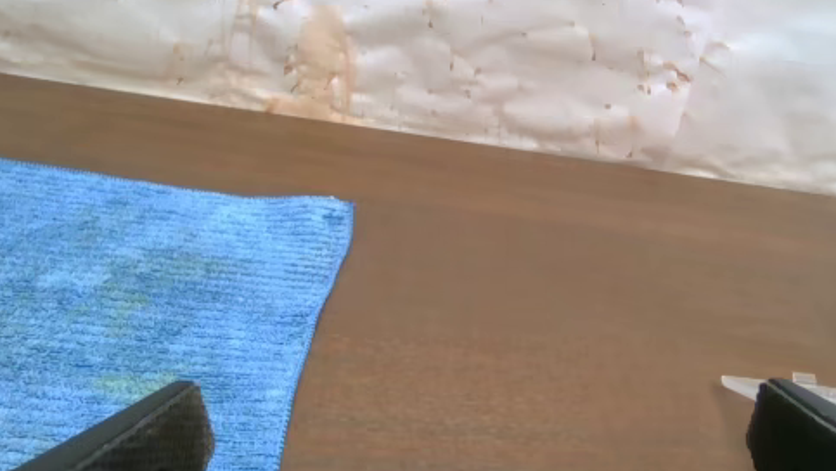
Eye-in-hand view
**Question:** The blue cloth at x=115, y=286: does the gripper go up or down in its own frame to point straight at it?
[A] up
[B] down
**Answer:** [B] down

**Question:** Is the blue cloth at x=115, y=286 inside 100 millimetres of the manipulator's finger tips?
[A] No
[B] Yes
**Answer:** [A] No

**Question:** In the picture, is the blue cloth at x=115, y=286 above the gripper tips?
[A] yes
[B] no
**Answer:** [A] yes

